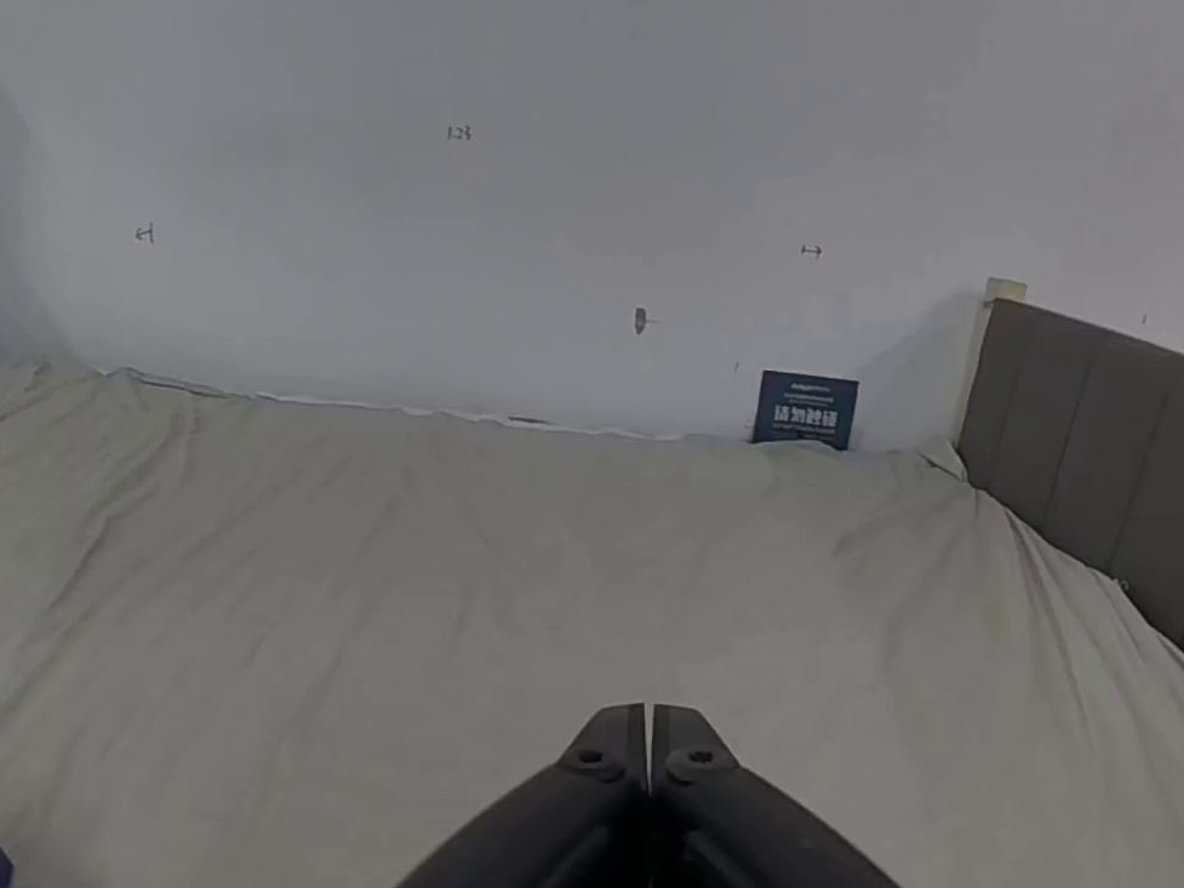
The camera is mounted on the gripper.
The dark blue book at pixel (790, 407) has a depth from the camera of 1200 mm.
